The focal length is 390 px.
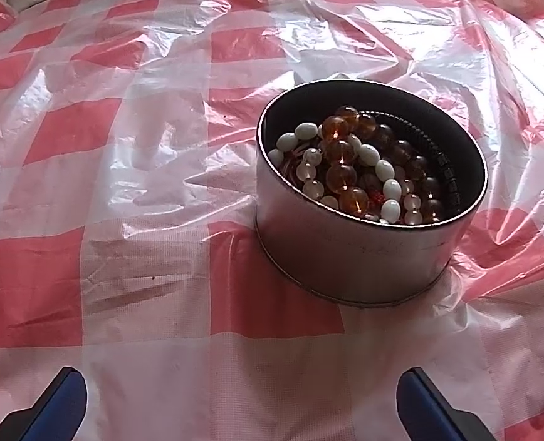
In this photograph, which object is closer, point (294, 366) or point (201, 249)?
point (294, 366)

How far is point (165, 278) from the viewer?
5.88 inches

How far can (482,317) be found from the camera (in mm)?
139

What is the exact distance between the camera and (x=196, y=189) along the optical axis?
181 millimetres

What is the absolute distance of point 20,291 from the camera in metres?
0.15

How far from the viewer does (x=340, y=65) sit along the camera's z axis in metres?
0.27

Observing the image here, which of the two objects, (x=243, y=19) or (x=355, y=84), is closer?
(x=355, y=84)

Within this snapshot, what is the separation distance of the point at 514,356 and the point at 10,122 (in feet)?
1.02

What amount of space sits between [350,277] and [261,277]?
37 millimetres

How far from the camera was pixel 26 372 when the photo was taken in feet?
0.42

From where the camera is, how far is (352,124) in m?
0.16

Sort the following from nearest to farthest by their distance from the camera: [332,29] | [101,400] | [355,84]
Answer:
[101,400]
[355,84]
[332,29]

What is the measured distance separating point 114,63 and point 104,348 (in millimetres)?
227

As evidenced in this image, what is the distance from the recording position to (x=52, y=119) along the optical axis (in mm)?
218

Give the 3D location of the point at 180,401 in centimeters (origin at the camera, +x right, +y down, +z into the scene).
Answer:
(-3.2, 6.4, 12.5)

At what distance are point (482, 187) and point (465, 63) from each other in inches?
7.77

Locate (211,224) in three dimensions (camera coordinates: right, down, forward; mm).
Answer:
(-26, 2, 167)

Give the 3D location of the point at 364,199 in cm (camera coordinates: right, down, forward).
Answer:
(3.5, -0.9, 14.5)

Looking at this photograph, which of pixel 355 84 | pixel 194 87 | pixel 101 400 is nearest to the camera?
pixel 101 400

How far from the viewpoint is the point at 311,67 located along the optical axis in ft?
0.87

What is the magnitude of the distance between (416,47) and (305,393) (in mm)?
290

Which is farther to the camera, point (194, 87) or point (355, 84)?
point (194, 87)

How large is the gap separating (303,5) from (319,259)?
0.30 metres
